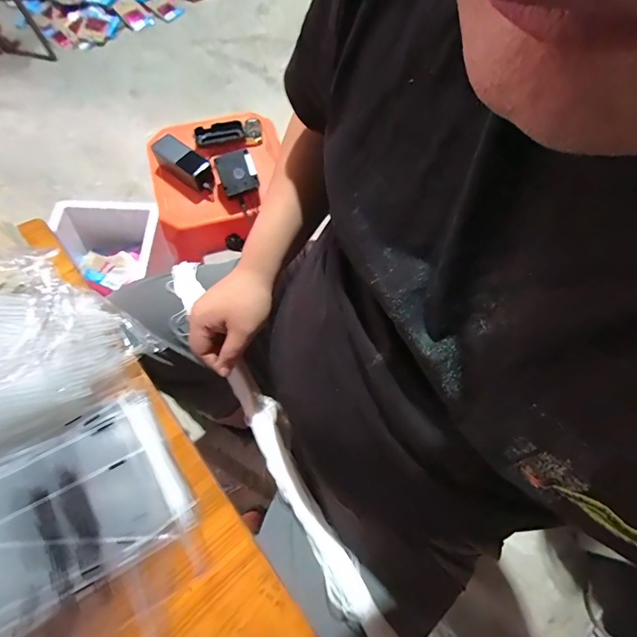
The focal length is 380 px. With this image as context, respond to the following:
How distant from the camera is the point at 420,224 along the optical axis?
0.256 m

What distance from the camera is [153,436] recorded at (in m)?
0.362

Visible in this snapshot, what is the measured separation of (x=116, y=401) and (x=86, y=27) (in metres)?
2.217

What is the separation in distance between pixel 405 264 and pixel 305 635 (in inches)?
12.23

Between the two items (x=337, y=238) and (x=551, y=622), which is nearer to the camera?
(x=337, y=238)

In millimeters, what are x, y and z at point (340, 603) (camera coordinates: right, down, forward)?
(24, 303, 406)

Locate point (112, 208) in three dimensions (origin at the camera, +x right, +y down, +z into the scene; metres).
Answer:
(-0.597, -0.320, 1.083)

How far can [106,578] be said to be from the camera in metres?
0.316

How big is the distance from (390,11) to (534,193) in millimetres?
150

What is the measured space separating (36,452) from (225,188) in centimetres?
55.3

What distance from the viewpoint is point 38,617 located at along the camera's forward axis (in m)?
0.300

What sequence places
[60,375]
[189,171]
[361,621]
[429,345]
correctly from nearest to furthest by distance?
[429,345]
[60,375]
[361,621]
[189,171]

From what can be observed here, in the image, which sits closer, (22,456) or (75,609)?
(75,609)

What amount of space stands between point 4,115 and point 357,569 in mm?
2032

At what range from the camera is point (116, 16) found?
1.889m

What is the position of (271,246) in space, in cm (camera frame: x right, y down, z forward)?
(-5.6, -8.6, 45.0)

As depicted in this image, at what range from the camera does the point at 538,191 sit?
0.193m

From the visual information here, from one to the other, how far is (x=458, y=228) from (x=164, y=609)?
14.69 inches

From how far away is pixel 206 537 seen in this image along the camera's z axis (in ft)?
1.105

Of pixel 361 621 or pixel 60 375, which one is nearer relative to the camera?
pixel 60 375

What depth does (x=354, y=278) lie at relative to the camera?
30.3 cm

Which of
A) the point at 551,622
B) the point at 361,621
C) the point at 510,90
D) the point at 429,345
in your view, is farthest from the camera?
the point at 551,622

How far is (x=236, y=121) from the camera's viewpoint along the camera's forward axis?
0.835m
